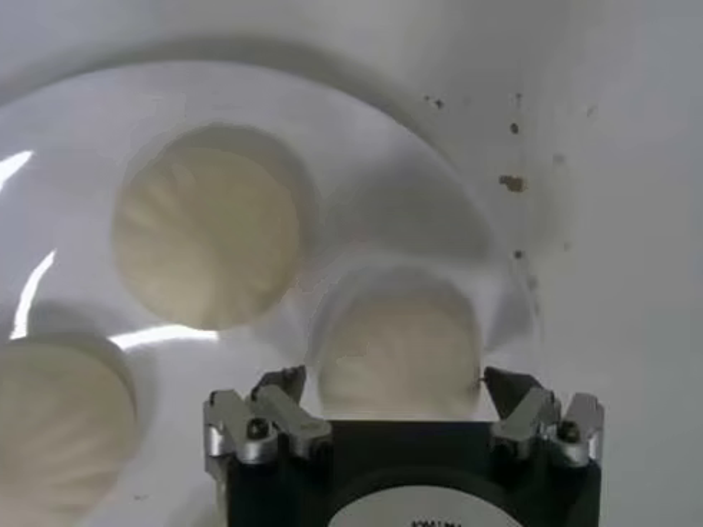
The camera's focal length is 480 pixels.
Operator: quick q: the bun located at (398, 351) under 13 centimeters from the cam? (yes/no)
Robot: no
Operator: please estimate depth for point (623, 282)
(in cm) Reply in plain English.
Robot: Relative to the camera, point (623, 282) sits at a depth of 26.0 centimeters.
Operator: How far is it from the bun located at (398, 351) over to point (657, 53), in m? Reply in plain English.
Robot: A straight line from the bun located at (398, 351) to point (657, 53) would be 0.221 meters long.
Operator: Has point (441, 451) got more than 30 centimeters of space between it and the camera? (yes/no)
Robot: no
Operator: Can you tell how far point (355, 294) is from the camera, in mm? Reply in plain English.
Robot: Relative to the camera, point (355, 294) sits at a depth of 234 millimeters.
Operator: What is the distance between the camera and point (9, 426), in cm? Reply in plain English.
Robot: From where the picture was taken, point (9, 426) is about 17.3 centimeters away.
